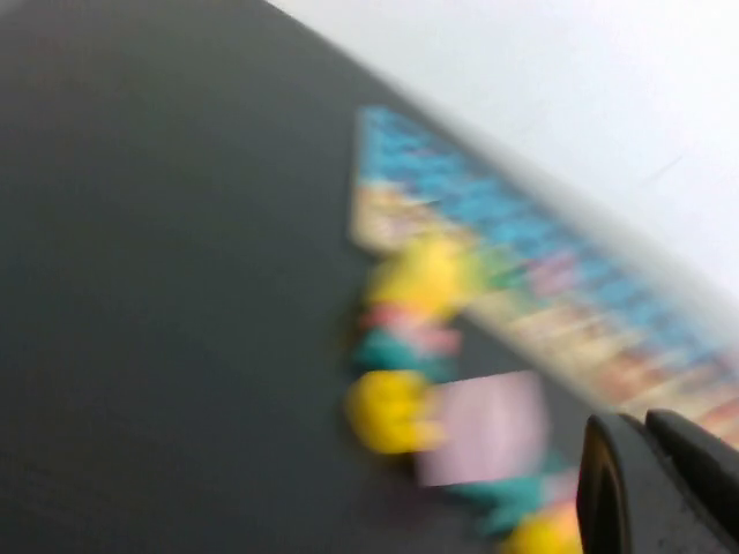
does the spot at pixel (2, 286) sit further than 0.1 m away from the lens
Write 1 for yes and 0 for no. 1
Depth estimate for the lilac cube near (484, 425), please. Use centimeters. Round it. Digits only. 33
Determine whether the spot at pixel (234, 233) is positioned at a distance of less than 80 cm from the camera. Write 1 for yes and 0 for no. 1
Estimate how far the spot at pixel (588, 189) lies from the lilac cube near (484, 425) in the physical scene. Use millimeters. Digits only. 454
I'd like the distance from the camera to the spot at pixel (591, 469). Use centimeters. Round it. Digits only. 11
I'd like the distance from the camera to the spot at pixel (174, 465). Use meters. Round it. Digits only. 0.24
